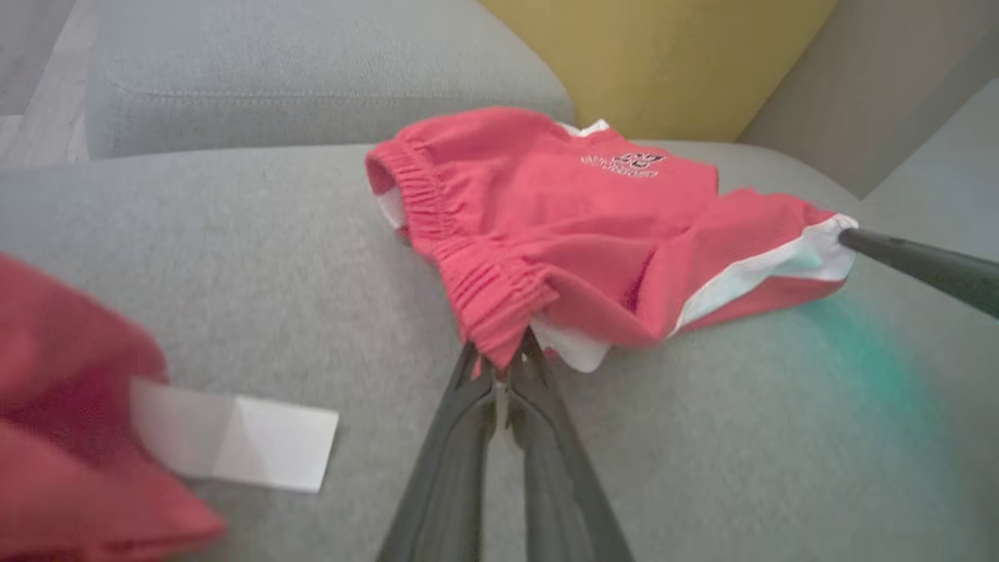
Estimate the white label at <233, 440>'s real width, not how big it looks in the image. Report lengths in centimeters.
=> 2.5 cm
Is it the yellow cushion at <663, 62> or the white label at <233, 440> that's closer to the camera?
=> the white label
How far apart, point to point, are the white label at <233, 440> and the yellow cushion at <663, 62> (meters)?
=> 0.596 m
